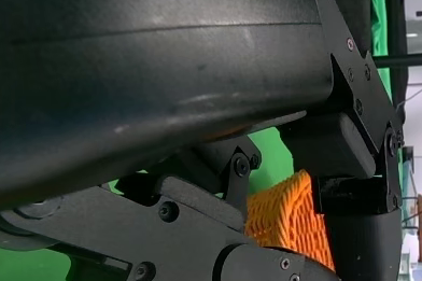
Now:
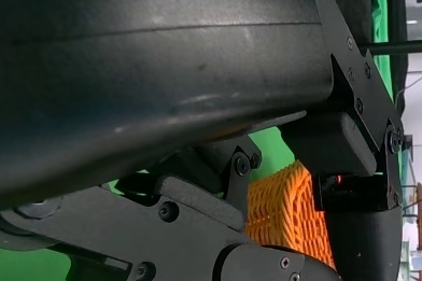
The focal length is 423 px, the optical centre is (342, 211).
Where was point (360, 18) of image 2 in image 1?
[359, 33]
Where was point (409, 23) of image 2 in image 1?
[409, 36]
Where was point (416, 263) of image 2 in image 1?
[416, 275]
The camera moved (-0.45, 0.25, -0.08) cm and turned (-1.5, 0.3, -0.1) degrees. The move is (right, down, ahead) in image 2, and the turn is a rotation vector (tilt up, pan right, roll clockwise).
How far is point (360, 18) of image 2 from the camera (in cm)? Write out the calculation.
Same point in image 1: (359, 33)
Lens distortion: small
Without the rotation = (359, 33) rotated by (1.5, -0.3, 0.1) degrees = (357, 20)
Shift in x = 357 − 360 = -3 px, too small to triangulate
Depth by eye ≈ 85.4 cm
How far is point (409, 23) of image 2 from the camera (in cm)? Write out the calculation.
Same point in image 1: (409, 36)
Lens distortion: small
Without the rotation = (409, 36) rotated by (1.5, -0.3, 0.1) degrees = (408, 23)
Shift in x = 408 − 409 = -1 px, too small to triangulate
Depth by eye ≈ 161.0 cm
